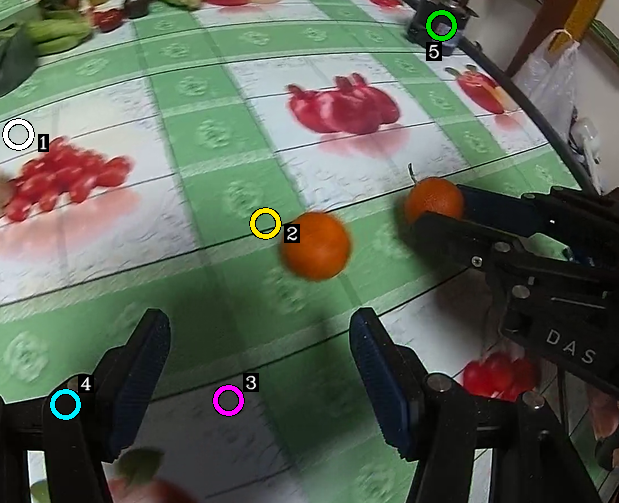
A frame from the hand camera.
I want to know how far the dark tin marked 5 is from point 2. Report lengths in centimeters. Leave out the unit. 29.2
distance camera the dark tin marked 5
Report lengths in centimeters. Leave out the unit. 28.2
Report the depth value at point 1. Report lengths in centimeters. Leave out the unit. 15.7
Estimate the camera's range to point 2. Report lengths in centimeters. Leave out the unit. 17.2
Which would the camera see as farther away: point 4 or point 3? point 3
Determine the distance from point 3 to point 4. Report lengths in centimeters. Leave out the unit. 7.8
